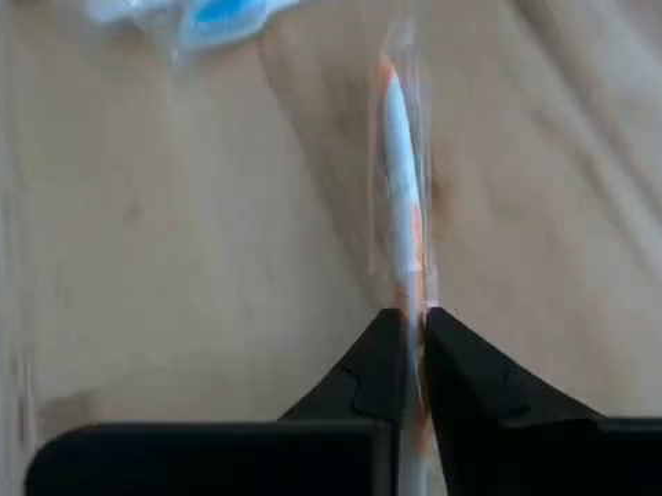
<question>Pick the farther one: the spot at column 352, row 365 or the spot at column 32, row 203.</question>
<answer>My answer is the spot at column 32, row 203.</answer>
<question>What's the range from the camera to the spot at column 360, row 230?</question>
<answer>It's 12.8 cm away.</answer>
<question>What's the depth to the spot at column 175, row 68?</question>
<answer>I'd say 15.3 cm.</answer>
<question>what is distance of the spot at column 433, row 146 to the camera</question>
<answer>The depth is 14.0 cm.</answer>
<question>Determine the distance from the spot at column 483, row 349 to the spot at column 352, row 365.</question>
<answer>The distance is about 2.4 cm.</answer>
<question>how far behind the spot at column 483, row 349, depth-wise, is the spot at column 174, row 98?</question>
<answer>by 7.0 cm</answer>
